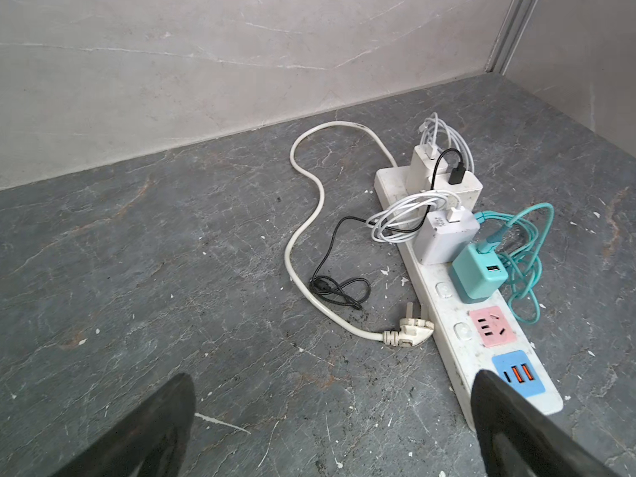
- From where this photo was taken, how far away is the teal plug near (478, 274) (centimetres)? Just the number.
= 25.7
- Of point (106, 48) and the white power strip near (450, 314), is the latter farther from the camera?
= No.
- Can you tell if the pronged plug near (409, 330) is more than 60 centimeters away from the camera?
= No.
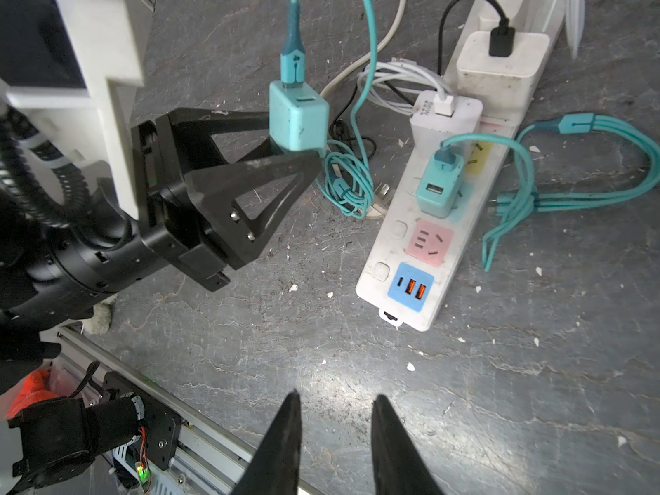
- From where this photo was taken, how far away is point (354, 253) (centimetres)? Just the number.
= 31.9
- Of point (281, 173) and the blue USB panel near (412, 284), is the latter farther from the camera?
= Yes.
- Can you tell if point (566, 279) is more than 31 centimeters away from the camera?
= No.
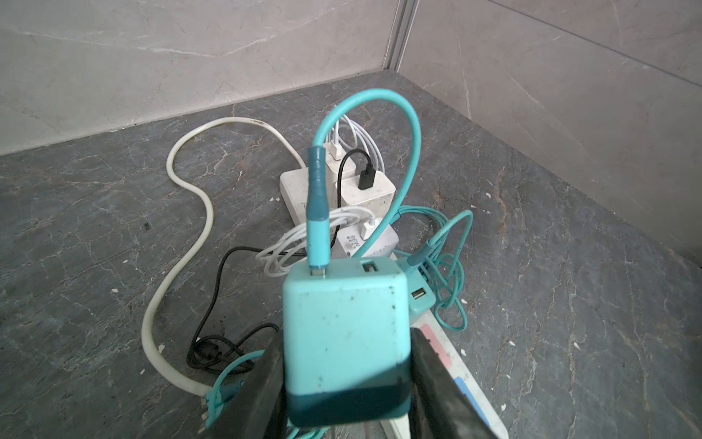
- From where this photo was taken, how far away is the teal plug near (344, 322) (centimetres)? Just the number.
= 7.6
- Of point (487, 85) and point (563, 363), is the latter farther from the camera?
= No.
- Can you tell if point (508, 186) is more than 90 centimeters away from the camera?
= No.
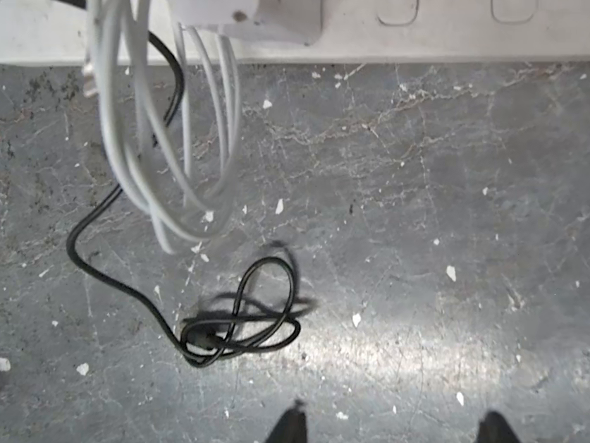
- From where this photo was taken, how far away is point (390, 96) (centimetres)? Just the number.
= 19.9
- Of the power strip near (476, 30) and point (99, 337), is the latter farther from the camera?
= Yes.
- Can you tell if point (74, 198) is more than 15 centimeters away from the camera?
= Yes.
